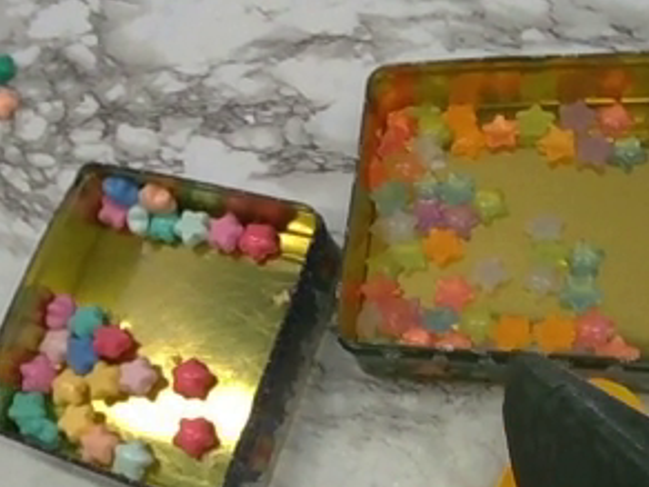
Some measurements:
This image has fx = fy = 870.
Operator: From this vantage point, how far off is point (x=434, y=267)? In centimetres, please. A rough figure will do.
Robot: From where the picture was taken, point (x=434, y=267) is about 49 cm away.
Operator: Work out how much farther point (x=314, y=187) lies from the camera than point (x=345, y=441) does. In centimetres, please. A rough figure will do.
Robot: The depth gap between point (x=345, y=441) and the farther point (x=314, y=187) is 7 cm.
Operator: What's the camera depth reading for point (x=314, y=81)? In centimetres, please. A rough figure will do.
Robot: The camera sees point (x=314, y=81) at a depth of 58 cm.
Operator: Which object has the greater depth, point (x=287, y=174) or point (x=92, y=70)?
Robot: Out of point (x=287, y=174) and point (x=92, y=70), the one further from the camera is point (x=92, y=70).
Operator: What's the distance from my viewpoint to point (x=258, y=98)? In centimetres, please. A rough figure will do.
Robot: Point (x=258, y=98) is at a depth of 59 cm.
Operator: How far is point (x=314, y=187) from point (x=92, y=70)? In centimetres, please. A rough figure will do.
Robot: The Euclidean distance from point (x=314, y=187) to point (x=92, y=70) measures 21 cm.
